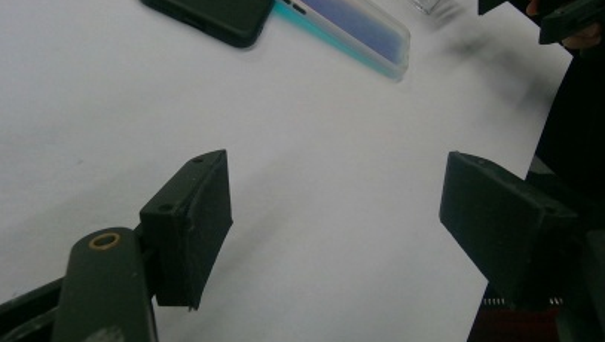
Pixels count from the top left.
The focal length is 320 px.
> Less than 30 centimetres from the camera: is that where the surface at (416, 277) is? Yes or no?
Yes
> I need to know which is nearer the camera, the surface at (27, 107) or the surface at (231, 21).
surface at (27, 107)
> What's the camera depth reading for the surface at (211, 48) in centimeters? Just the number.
20.0
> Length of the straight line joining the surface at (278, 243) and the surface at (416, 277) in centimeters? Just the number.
8.0
